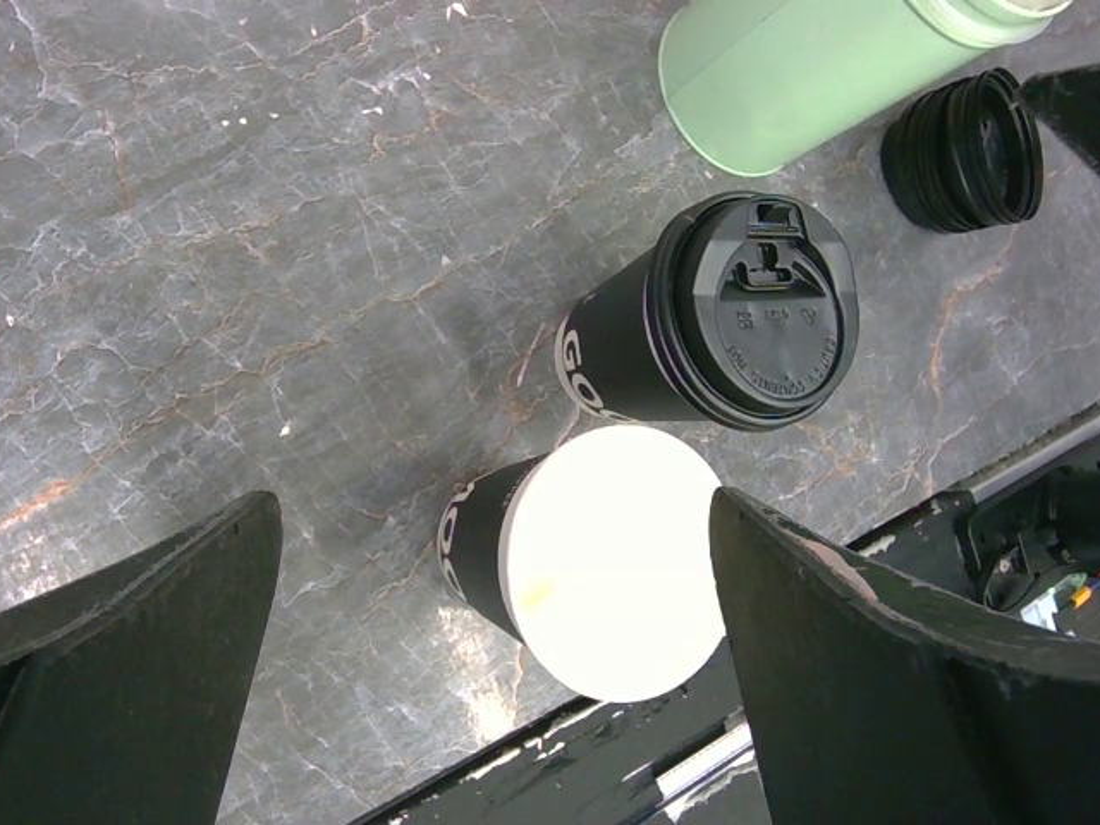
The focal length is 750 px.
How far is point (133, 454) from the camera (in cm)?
28.4
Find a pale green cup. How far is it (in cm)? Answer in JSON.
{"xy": [781, 69], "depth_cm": 34.4}
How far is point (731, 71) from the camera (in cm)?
36.3
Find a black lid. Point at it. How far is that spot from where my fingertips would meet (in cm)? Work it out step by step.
Where the fingertips would meet: at (491, 507), depth: about 14.9 cm
Black lid: at (765, 305), depth: about 26.5 cm
Ahead = object depth - fingertip depth = 26.5 - 14.9 = 11.6 cm
Right of the fingertips: about 9.7 cm
Down from the fingertips: about -5.8 cm
Distance = sqrt(ahead^2 + right^2 + down^2) = sqrt(11.6^2 + 9.7^2 + (-5.8)^2) = 16.2 cm
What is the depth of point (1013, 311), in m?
0.511
